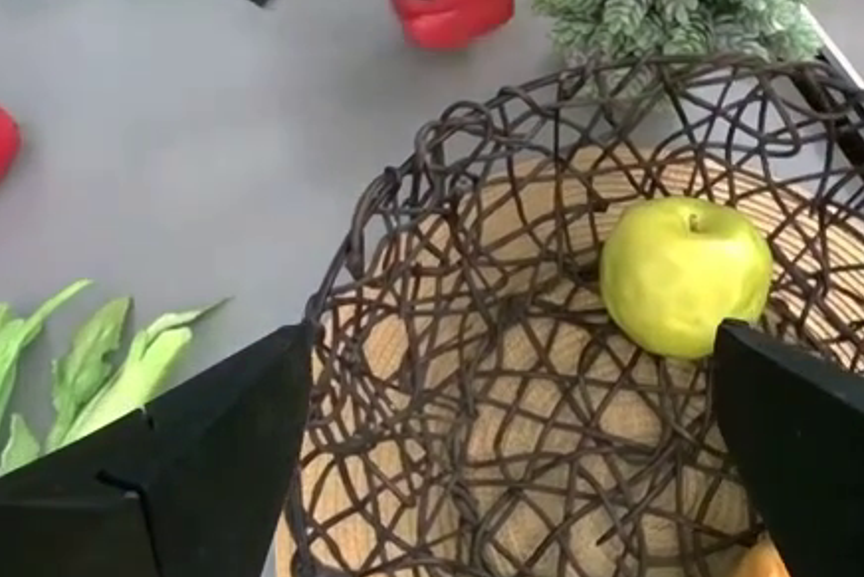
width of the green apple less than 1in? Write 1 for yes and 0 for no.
0
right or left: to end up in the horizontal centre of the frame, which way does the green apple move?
Left.
